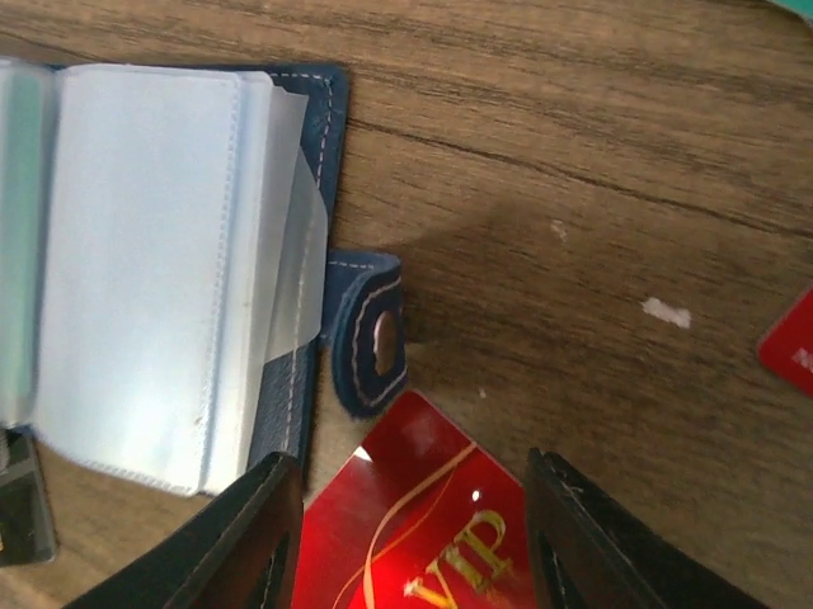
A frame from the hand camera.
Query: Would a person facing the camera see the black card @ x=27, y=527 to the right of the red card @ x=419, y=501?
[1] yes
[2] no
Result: 1
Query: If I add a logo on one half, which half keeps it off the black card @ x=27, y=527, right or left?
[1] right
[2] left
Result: 1
